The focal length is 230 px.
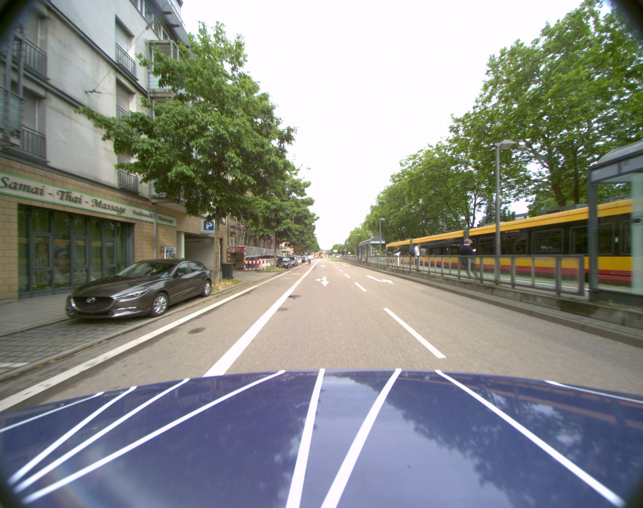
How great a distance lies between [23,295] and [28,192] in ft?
10.6

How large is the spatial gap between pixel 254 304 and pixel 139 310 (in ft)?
10.8

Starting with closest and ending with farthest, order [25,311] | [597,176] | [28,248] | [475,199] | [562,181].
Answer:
[597,176] < [25,311] < [28,248] < [562,181] < [475,199]

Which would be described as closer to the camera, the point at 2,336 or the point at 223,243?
the point at 2,336

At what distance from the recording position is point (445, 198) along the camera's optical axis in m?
32.2

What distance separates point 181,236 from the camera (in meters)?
14.8

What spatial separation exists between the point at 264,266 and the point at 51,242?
16.3 m

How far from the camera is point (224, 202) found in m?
10.2

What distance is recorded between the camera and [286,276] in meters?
18.0

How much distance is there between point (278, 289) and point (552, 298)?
9653mm

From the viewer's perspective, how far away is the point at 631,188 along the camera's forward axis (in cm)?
395

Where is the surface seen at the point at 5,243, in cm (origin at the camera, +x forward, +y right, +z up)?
(644, -904, 36)

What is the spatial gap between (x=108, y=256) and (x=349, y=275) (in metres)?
14.3

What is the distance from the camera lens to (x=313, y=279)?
15.6m

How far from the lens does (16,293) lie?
6.74 m

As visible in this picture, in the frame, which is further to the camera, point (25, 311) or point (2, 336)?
point (25, 311)

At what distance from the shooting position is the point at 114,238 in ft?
33.4

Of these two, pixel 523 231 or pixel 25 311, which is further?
pixel 523 231

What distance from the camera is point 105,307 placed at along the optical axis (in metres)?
4.60

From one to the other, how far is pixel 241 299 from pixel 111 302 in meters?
4.15

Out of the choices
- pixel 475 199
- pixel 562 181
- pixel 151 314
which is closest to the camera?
pixel 151 314

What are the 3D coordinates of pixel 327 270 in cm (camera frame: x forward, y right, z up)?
(2487, 54, -155)

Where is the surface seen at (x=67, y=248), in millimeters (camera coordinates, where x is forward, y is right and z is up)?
(8714, -9848, 297)
